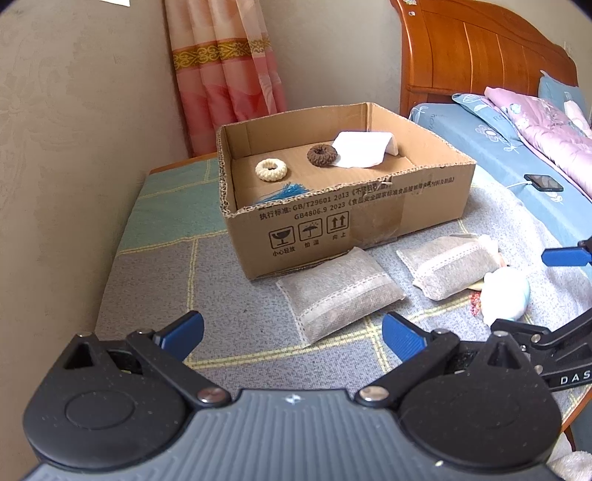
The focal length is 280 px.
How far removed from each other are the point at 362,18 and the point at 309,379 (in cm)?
138.6

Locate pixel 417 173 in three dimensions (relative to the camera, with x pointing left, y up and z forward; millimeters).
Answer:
(-108, 66, 219)

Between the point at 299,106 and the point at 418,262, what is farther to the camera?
the point at 299,106

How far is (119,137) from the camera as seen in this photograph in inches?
13.99

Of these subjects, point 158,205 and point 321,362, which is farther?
point 158,205

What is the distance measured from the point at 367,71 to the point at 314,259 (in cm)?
123.9

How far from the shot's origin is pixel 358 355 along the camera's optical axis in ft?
0.636

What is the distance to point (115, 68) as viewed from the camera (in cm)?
32.1

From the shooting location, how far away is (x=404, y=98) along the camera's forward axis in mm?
1081

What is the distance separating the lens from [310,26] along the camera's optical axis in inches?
36.16

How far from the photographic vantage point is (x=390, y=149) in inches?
14.54

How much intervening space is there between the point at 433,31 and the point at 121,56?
123.9 cm

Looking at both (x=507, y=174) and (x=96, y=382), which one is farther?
(x=507, y=174)

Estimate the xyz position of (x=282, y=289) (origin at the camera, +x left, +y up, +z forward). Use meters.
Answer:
(0.010, -0.037, 0.243)

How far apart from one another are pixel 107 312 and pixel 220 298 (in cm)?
13.0

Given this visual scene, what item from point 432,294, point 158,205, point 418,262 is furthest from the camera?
point 158,205

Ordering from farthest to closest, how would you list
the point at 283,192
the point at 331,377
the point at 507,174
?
the point at 507,174, the point at 283,192, the point at 331,377

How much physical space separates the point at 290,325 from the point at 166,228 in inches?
8.23

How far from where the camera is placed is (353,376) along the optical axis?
18.2 cm

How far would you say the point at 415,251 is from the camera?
240 millimetres

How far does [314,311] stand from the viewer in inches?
8.40

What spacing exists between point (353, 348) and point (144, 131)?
53.2 cm

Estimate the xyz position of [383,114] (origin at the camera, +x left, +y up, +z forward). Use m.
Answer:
(-0.142, 0.211, 0.385)
